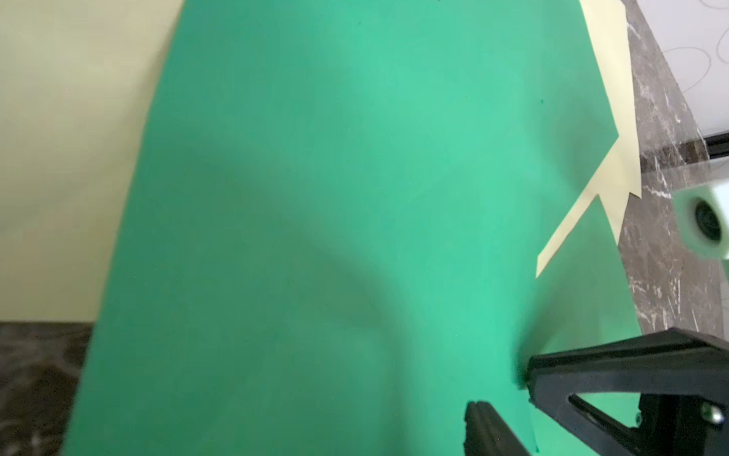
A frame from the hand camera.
> Is the top green sheet located at (313, 184) less than 50 millimetres out from the lens? True or false?
False.
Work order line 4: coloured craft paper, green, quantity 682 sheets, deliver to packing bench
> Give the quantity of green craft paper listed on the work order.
682 sheets
> Camera distance of the surface at (319, 64) in mm?
118 millimetres from the camera.
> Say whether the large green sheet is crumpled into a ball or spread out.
spread out
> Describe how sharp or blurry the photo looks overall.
somewhat soft and blurry
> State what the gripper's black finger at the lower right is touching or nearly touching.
green sheet
> If you measured straight from the top green sheet located at (313, 184) to the surface at (218, 235) with a ruler, what would you get in mm?
About 33 millimetres apart.
> How much is the distance from the surface at (160, 382) to the surface at (319, 64) in mm?
Roughly 100 millimetres.
